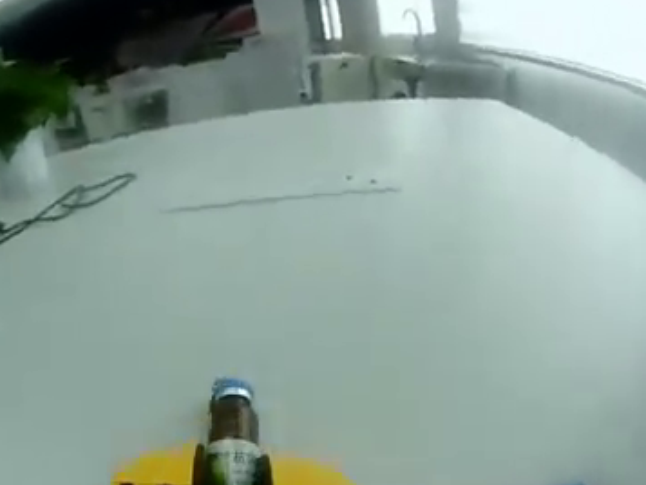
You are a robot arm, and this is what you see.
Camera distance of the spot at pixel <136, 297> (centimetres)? Roughly 30.6 cm.
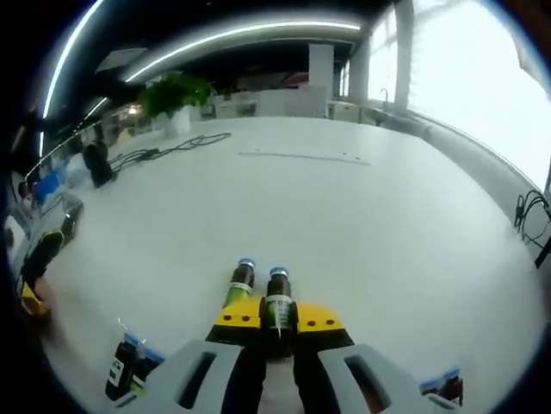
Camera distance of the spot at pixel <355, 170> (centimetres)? Roughly 33.4 cm.
